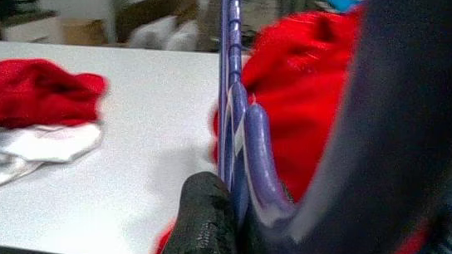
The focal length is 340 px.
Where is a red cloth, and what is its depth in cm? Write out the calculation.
Position in the image: (12, 93)
Opposite edges: (20, 60), (24, 126)
Size in the image = √((24 - 20)² + (126 - 60)²) = 66 px
Physical size ≈ 7.8 cm
Depth = focal length × physical size / size in the image = 340 × 7.8 / 66 = 40.2 cm
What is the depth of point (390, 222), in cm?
4.3
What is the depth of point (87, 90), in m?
0.44
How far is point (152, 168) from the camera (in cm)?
35.6
